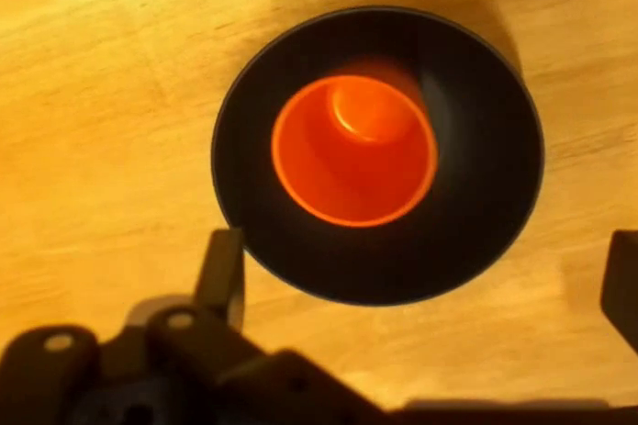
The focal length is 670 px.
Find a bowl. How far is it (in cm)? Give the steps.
Position in the image: (480, 217)
Opposite edges: (211, 156), (543, 156)
Apparent size = 543 − 211 = 332 px
Real size ≈ 17.3 cm
Depth = focal length × real size / apparent size = 670 × 17.3 / 332 = 34.9 cm
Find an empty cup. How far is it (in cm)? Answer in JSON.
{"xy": [354, 166], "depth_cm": 38.9}
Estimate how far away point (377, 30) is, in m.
0.354
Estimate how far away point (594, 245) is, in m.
0.429
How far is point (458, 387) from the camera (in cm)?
49.4
